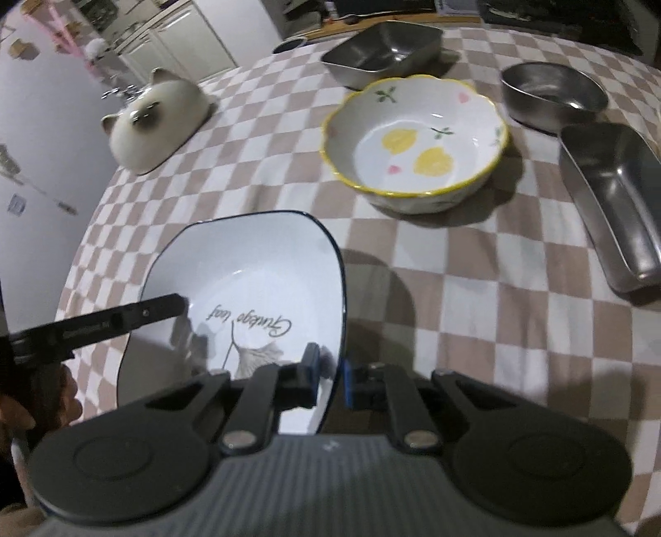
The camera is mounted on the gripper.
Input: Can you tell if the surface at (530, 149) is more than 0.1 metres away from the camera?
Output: Yes.
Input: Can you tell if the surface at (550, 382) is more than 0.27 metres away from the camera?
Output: No.
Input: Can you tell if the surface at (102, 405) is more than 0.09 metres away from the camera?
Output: Yes.
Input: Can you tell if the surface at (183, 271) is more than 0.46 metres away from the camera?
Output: No.
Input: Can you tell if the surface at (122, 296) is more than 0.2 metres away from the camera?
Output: Yes.
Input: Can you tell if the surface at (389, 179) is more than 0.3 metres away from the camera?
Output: No.
